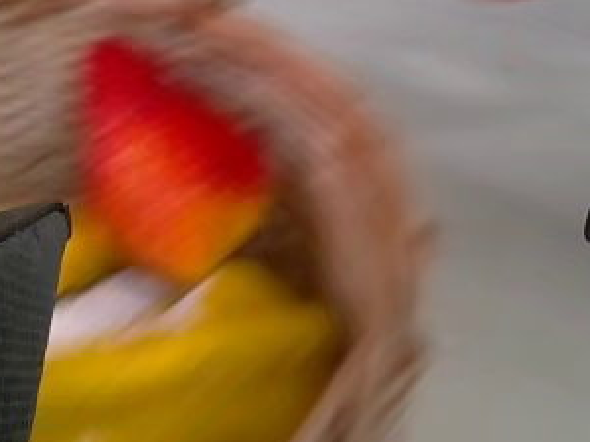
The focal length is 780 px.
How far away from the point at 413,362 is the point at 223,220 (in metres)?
0.083

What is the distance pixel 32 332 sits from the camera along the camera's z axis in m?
0.088

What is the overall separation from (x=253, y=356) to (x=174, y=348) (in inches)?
0.73

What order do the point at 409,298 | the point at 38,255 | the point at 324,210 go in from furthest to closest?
the point at 324,210
the point at 409,298
the point at 38,255

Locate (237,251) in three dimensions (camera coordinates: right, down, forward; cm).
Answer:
(-1.6, 0.8, 21.3)

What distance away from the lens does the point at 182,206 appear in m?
0.211

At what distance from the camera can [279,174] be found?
0.717ft

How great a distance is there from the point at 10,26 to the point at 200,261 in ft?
0.323

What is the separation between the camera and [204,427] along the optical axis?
0.576 feet

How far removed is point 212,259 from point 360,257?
0.148ft

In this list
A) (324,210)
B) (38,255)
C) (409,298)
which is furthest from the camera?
(324,210)

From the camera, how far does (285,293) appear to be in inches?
7.99

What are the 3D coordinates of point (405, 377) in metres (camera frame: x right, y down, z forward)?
(0.019, 0.028, 0.140)

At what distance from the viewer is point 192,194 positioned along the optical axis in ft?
0.697

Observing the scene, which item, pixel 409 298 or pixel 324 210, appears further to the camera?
pixel 324 210

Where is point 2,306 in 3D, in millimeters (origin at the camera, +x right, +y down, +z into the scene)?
(-30, 9, 79)

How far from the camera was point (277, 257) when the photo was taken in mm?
214

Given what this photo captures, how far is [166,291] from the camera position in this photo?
7.95 inches

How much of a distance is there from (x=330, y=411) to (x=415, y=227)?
57mm

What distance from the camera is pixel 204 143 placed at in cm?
22.1

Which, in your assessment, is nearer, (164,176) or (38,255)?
(38,255)
